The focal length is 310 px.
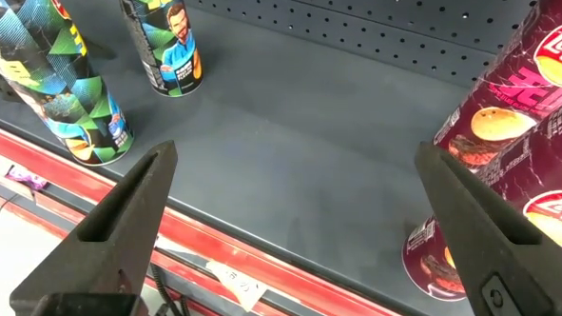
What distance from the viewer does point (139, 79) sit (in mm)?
390

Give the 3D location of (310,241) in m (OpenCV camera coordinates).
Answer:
(0.026, 0.075, 0.281)

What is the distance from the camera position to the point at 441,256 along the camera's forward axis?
0.208 metres

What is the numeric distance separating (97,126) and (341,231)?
0.802ft

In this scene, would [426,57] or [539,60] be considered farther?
[426,57]

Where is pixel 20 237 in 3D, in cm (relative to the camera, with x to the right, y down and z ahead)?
(-98.0, 29.9, 113.1)

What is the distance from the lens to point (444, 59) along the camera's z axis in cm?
39.0

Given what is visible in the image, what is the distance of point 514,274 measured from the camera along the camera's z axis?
69 mm

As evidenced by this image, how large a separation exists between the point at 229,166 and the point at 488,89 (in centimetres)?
23.8

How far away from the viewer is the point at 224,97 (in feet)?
1.232

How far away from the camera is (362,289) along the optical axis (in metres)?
0.263

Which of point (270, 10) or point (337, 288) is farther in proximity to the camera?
point (270, 10)

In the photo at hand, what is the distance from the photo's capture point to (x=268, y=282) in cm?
28.7

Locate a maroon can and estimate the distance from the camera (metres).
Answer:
(529, 114), 0.241 metres

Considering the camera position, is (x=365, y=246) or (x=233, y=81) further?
(x=233, y=81)

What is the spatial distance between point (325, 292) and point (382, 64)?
0.304 m

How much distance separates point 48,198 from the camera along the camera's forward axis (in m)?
0.732

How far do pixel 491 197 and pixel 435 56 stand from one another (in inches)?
14.18
